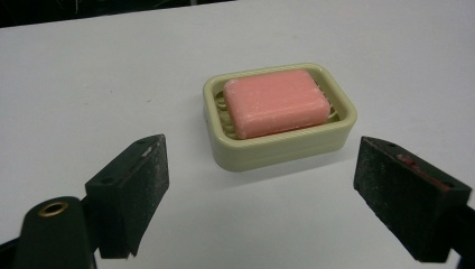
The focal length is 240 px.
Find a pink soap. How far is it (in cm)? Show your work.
Position in the image: (276, 101)
Opposite edges: (229, 111), (321, 93)
Span in the image = sqrt((321 - 229)^2 + (111 - 93)^2) = 94 px
Physical span: about 7.6 cm
Distance from the camera = focal length * physical span / span in the image = 240 * 7.6 / 94 = 19.4 cm
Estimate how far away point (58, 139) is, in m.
0.21
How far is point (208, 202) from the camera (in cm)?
18.5
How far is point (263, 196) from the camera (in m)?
0.19
